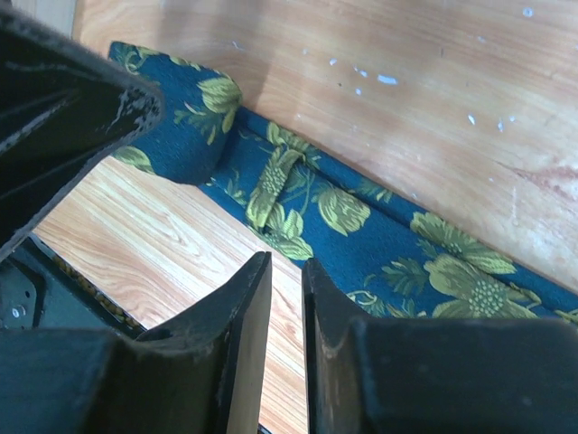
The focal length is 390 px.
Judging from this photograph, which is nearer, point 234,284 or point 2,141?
point 2,141

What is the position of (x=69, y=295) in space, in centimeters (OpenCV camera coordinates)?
(-17.5, 6.2, 31.3)

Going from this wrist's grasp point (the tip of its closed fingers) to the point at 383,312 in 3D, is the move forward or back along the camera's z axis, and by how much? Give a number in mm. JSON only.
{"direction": "forward", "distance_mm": 23}

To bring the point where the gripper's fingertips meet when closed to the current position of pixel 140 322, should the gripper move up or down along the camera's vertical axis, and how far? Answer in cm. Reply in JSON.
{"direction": "down", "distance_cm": 5.8}

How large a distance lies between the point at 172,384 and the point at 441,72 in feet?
0.49

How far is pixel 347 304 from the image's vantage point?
93 mm

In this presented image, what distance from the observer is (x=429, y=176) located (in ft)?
0.53

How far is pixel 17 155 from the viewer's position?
9.4cm

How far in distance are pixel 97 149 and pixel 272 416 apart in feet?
0.63

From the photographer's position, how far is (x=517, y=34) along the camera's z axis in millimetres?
137

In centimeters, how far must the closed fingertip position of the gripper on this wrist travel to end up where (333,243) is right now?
3.4

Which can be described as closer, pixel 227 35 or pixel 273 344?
pixel 227 35

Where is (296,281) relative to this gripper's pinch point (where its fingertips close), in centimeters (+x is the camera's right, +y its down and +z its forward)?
(0.6, 1.7, 5.7)

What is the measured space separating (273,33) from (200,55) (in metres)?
0.04

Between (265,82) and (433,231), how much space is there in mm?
106

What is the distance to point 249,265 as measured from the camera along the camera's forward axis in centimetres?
12.9

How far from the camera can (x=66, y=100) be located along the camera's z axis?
96mm

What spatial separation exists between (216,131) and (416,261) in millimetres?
100

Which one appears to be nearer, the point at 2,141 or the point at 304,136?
the point at 2,141

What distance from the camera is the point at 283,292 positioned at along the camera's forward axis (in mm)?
212

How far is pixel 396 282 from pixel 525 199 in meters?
0.06

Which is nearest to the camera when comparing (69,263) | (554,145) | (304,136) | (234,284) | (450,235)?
(234,284)

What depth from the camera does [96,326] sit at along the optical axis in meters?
0.30

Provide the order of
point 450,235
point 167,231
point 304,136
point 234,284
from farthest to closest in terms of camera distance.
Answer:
point 167,231, point 304,136, point 450,235, point 234,284

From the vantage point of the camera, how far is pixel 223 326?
0.08m

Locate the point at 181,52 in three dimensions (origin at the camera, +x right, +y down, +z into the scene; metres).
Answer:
(-0.059, -0.090, 0.212)

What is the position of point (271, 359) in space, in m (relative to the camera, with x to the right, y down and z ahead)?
(-0.010, 0.083, 0.226)
